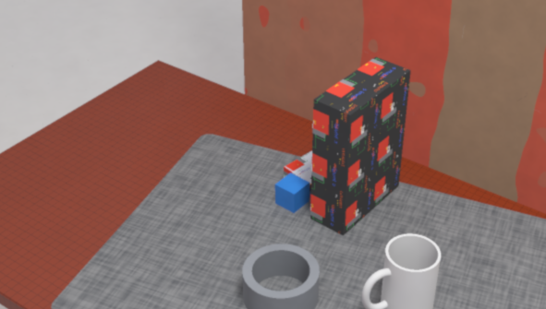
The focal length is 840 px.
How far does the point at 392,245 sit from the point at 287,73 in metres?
0.84

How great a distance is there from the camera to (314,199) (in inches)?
48.14

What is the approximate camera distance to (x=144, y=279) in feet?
3.78

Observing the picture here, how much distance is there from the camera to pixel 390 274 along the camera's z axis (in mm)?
1040

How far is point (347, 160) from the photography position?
113.8cm

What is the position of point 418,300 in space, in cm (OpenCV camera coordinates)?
(18.2, 18.4, 104.7)

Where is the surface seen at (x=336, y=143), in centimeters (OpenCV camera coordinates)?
(8.7, -1.5, 113.5)

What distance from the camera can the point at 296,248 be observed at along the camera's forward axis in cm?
113.0

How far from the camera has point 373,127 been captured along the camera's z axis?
1162mm

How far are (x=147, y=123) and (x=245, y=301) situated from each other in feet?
1.54

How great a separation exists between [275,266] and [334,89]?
25.6 cm

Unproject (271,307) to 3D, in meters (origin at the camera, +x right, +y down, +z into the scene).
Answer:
(-0.002, 0.195, 1.069)

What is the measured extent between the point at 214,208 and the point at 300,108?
645 millimetres

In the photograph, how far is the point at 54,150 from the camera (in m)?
1.40

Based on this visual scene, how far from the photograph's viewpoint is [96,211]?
50.12 inches

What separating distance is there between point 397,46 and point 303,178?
46.5 cm

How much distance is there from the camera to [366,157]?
46.43 inches

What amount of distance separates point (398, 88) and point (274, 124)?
0.34 metres
